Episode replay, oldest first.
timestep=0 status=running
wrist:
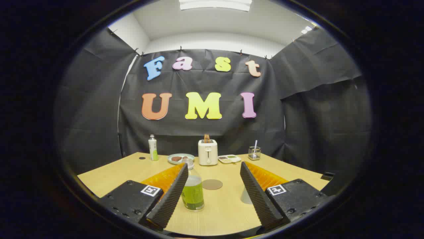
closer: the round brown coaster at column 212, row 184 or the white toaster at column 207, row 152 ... The round brown coaster.
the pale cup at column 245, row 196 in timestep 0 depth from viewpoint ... 0.234m.
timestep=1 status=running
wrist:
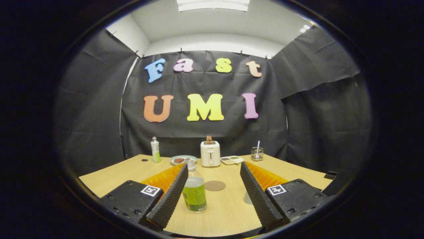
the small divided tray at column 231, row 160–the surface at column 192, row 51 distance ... 1.367m.
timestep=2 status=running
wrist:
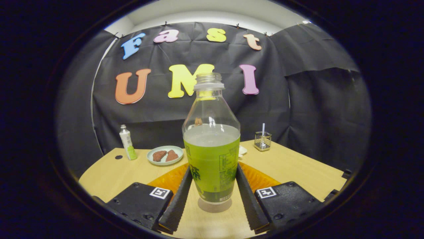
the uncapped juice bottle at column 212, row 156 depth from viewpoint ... 0.090m.
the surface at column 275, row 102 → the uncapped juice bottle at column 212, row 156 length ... 0.936m.
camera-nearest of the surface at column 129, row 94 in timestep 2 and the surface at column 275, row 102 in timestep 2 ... The surface at column 129, row 94 in timestep 2.
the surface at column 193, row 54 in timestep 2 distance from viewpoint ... 0.636m.
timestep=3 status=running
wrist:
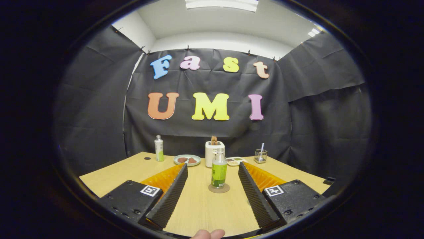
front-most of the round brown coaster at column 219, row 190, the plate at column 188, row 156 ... The round brown coaster.
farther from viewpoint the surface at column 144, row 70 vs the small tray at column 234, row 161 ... The surface at column 144, row 70.
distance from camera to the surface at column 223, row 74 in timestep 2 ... 0.709m.
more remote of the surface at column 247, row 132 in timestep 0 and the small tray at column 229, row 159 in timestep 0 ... The surface at column 247, row 132 in timestep 0.
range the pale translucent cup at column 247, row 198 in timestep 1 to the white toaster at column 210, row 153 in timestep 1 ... 0.407m.
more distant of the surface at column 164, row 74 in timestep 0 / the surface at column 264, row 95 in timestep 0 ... The surface at column 264, row 95 in timestep 0.
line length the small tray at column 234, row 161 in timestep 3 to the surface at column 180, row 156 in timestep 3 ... 0.393m.
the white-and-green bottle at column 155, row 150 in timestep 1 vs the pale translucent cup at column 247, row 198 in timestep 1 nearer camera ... The pale translucent cup.
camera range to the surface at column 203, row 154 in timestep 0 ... 0.618m.
